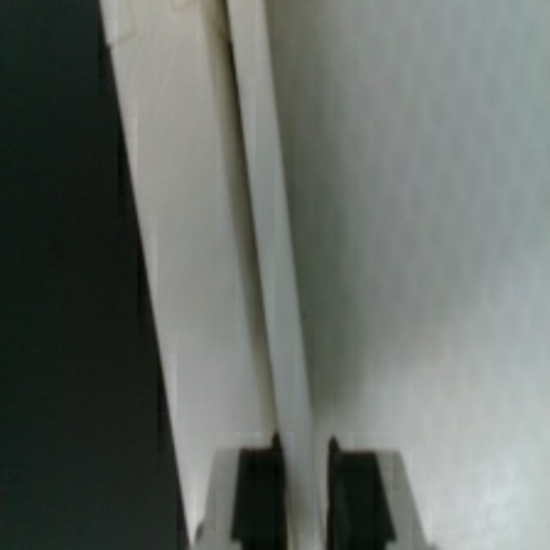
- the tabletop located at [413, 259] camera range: 91 millimetres.
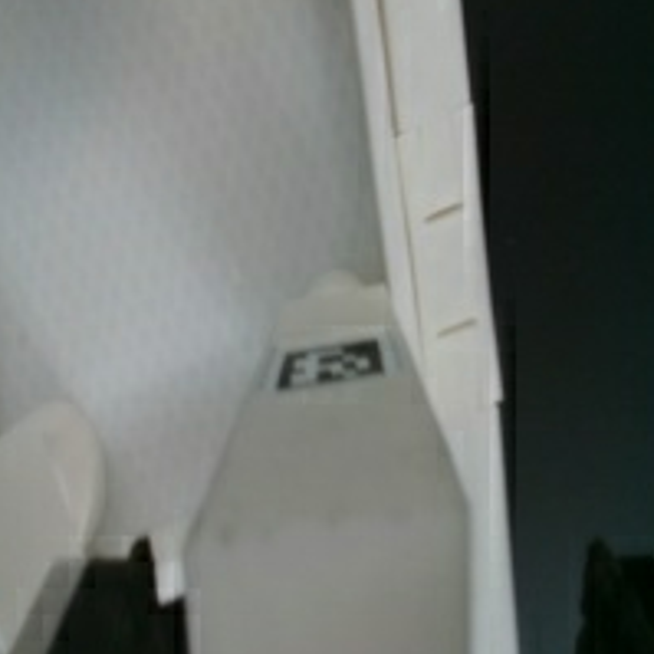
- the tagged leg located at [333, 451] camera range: 69 millimetres.
